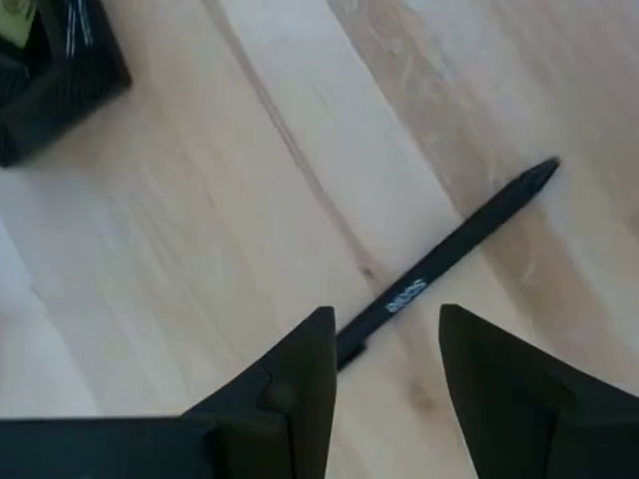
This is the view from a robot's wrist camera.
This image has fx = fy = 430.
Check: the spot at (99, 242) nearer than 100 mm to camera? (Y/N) N
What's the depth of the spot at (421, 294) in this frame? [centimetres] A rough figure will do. 17 cm
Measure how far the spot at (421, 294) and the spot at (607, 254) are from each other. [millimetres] 69 mm
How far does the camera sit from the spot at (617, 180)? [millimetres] 143 mm
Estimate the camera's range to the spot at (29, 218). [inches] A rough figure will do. 10 in
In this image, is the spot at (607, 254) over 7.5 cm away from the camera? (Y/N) Y
